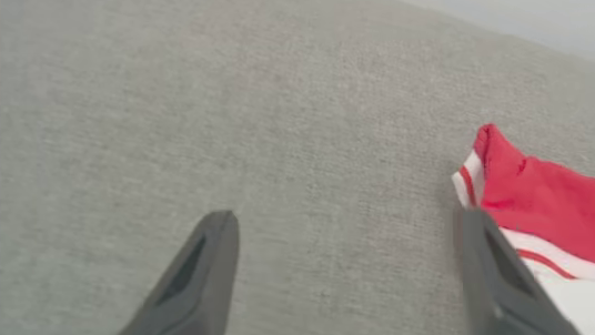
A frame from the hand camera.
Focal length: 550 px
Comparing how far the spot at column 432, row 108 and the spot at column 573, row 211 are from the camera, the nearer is the spot at column 573, row 211.
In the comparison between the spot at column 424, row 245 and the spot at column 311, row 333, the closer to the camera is the spot at column 311, row 333.
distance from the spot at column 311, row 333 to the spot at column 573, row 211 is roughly 125 millimetres
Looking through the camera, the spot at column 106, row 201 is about 226 millimetres away.
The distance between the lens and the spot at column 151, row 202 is 229 millimetres.
